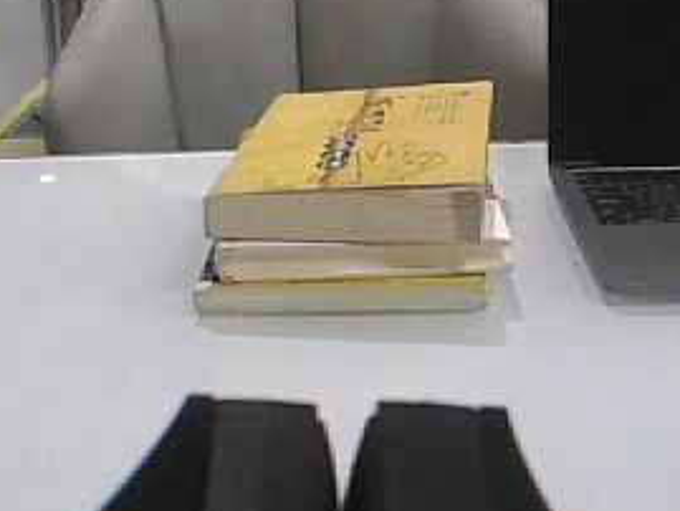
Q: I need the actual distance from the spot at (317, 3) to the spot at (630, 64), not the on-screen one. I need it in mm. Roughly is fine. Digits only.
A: 446
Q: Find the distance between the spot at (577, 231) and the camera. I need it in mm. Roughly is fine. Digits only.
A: 719
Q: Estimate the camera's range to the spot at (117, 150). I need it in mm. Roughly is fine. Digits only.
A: 1091
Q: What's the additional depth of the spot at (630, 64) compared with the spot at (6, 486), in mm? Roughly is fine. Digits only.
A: 310
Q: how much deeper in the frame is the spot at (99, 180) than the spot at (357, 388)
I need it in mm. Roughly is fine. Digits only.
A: 295
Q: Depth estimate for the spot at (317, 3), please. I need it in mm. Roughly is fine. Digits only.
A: 1188
